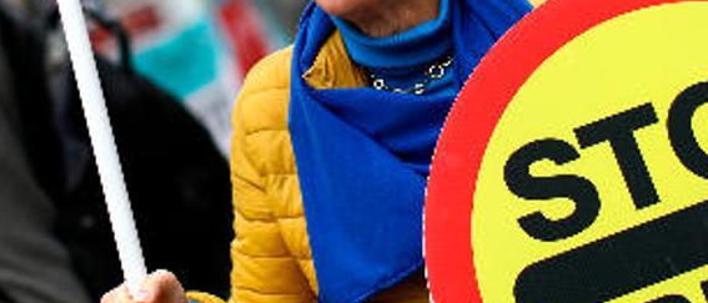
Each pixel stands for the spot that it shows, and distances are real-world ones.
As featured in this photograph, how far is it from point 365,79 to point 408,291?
34cm

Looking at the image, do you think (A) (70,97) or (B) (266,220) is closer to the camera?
(B) (266,220)

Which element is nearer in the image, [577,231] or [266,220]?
[577,231]

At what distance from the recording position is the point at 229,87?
810cm

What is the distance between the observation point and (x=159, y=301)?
7.40ft

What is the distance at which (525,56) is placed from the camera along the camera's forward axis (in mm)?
2179

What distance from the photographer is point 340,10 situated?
240 centimetres

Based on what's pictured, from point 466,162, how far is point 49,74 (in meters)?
1.98

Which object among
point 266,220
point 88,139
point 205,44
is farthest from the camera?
point 205,44

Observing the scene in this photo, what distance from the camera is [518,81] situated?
2.18m

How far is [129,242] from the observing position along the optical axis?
2.26 metres

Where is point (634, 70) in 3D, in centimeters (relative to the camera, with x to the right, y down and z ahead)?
(37, -11, 218)

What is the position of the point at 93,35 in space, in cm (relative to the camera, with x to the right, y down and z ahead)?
(-91, -41, 566)

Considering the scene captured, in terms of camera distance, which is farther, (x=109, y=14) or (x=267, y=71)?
(x=109, y=14)

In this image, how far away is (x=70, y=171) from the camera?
3873 mm

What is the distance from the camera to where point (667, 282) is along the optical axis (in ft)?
7.11

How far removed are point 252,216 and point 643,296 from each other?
681mm

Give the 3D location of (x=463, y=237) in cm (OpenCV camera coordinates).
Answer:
(14, 11, 217)

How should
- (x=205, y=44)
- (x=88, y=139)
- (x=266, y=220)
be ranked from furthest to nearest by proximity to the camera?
(x=205, y=44), (x=88, y=139), (x=266, y=220)

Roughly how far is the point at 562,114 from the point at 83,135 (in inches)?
75.3

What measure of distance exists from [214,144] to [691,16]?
2.09m

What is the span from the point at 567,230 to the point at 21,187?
6.68ft

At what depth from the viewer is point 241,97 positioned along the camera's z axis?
2.59m
